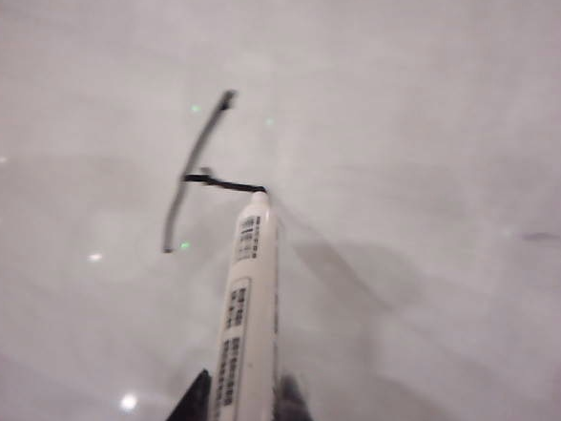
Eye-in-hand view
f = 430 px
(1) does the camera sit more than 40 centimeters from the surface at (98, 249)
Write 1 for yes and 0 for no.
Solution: 0
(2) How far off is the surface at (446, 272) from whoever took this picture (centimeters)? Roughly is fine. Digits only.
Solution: 16
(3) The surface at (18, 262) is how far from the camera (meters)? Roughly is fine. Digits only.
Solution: 0.23
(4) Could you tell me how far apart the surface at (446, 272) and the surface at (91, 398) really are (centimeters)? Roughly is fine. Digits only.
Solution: 20
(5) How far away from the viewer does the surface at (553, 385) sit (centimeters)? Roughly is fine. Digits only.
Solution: 16
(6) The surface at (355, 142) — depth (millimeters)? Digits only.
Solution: 156
